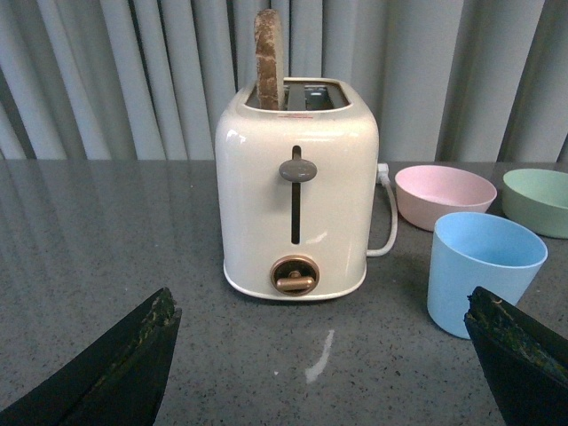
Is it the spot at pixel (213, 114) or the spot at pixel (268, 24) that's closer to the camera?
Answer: The spot at pixel (268, 24)
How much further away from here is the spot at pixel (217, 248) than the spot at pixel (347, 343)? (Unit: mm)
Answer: Roughly 112 mm
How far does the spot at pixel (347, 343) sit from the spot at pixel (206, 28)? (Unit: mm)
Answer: Roughly 471 mm
